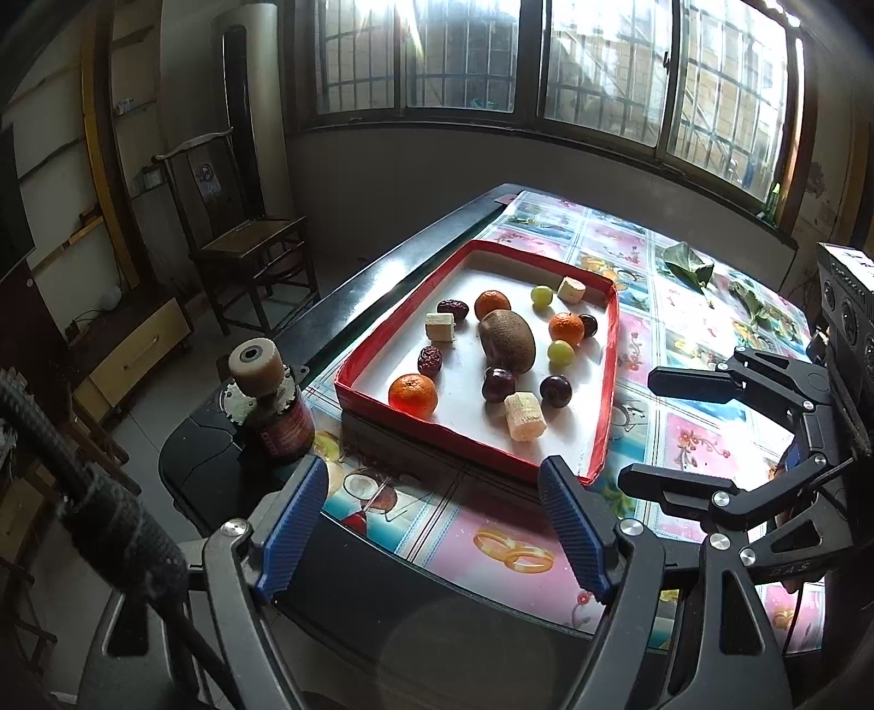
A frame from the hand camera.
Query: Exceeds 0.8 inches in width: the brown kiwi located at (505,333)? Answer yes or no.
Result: yes
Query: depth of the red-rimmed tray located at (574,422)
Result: 9.9 inches
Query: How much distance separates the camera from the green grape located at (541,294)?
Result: 13.9 inches
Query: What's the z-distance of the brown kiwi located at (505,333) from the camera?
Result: 10.6 inches
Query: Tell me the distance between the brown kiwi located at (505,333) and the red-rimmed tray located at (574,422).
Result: 3.6 inches
